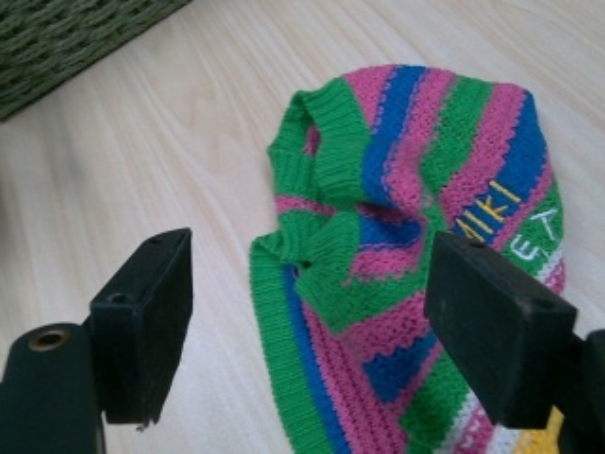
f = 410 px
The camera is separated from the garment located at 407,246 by 0.158 meters.
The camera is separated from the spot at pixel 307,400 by 0.178 meters.
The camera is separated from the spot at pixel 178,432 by 0.187 meters.
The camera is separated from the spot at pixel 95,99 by 0.285 meters.
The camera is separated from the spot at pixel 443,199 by 0.172 meters.
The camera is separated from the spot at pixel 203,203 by 0.231 meters.
